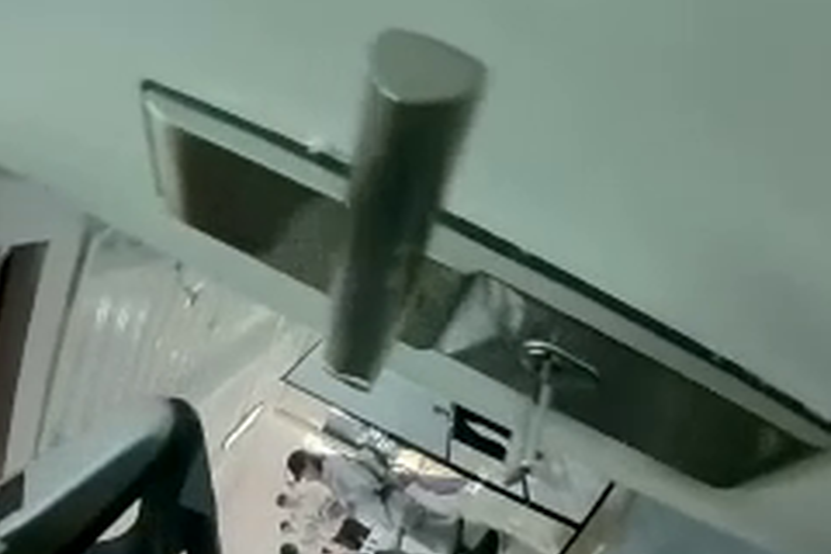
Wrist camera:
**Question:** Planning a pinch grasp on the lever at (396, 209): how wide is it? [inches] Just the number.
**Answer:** 0.8

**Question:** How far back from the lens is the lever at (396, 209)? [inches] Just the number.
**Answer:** 4.2

